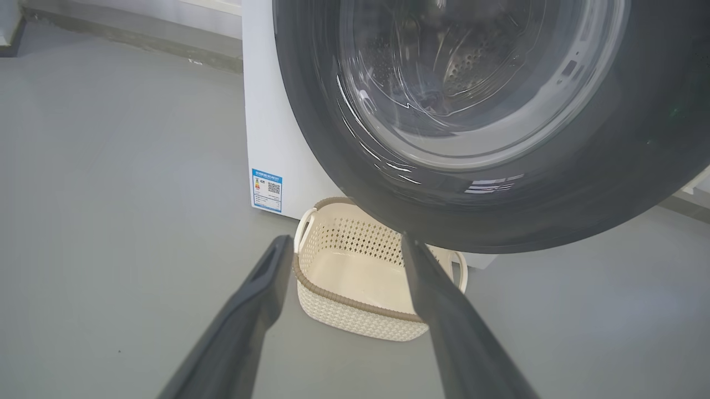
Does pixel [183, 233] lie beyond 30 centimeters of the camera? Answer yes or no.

Yes

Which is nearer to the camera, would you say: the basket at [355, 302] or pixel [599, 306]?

basket at [355, 302]

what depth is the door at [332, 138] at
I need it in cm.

42.5

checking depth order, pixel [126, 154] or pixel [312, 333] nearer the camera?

pixel [312, 333]

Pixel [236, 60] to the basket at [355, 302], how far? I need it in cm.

107.7

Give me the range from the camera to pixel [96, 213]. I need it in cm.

54.0

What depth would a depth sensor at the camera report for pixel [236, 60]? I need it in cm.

106.3

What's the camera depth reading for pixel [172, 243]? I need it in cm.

53.4

